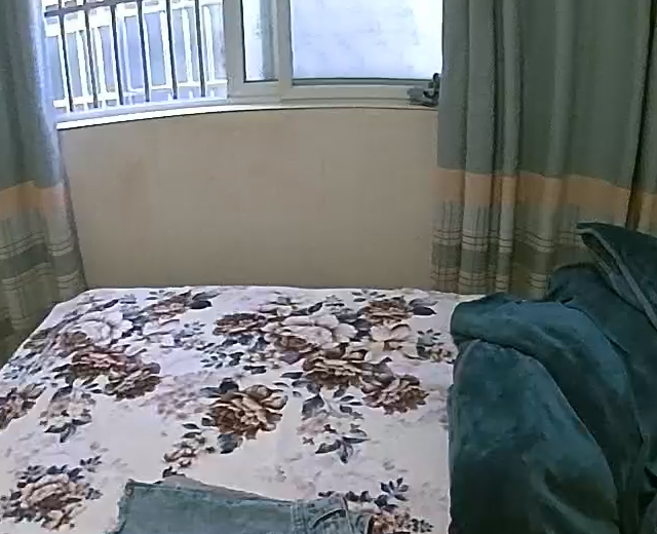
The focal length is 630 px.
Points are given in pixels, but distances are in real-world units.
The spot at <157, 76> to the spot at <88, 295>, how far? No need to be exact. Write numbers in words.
Seventy-six centimetres.
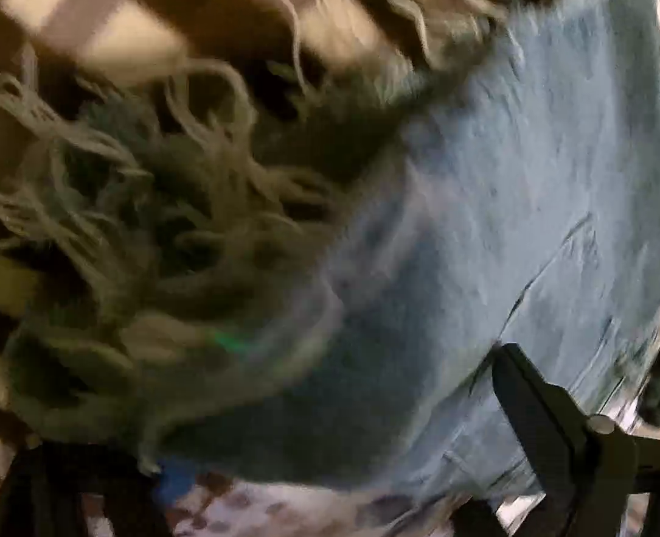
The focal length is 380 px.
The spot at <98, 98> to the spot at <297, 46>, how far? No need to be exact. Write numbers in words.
Seven centimetres.
